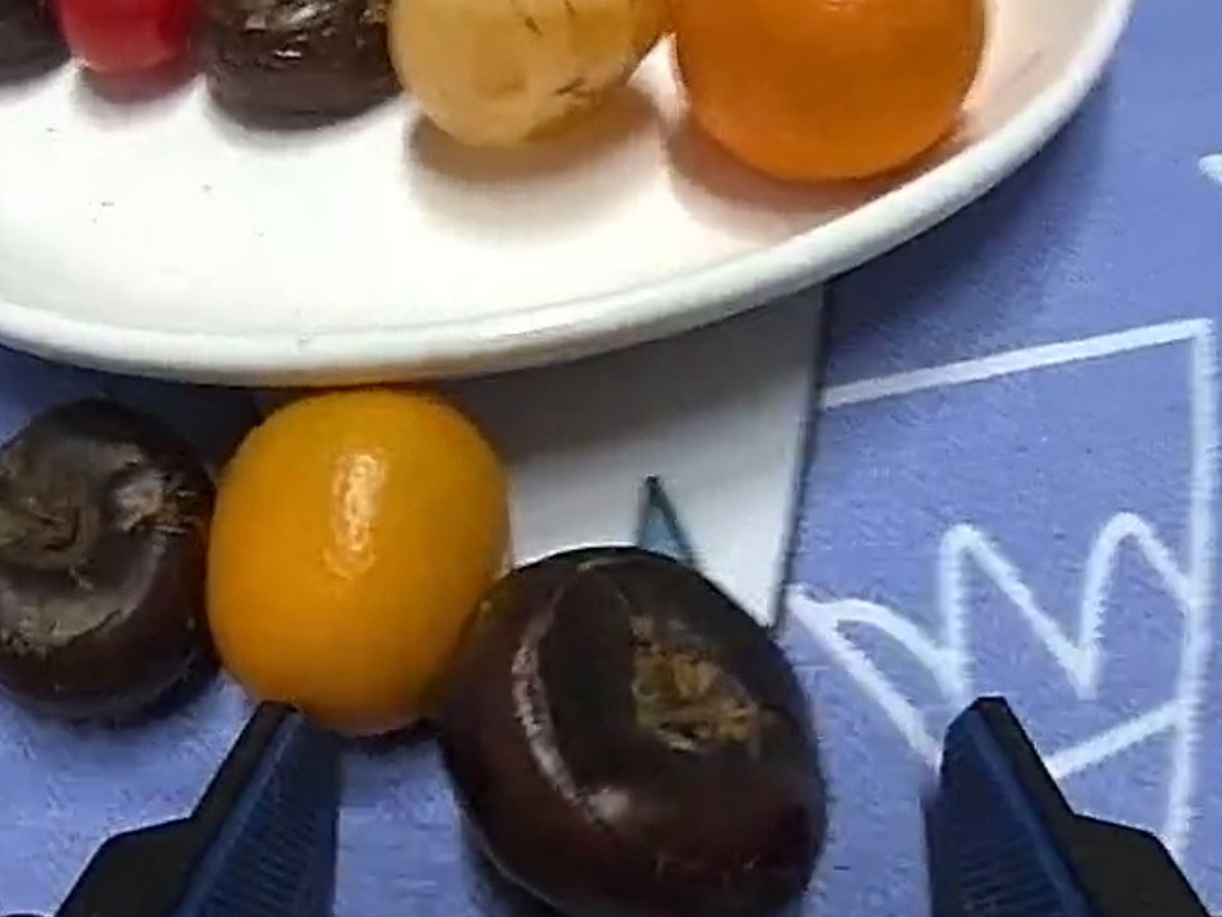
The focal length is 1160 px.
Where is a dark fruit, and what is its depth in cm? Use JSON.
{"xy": [630, 751], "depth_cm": 10.4}
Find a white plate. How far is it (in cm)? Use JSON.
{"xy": [124, 248], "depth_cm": 16.7}
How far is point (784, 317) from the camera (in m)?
0.164
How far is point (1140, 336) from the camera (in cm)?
16.2
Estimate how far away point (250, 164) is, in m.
0.178
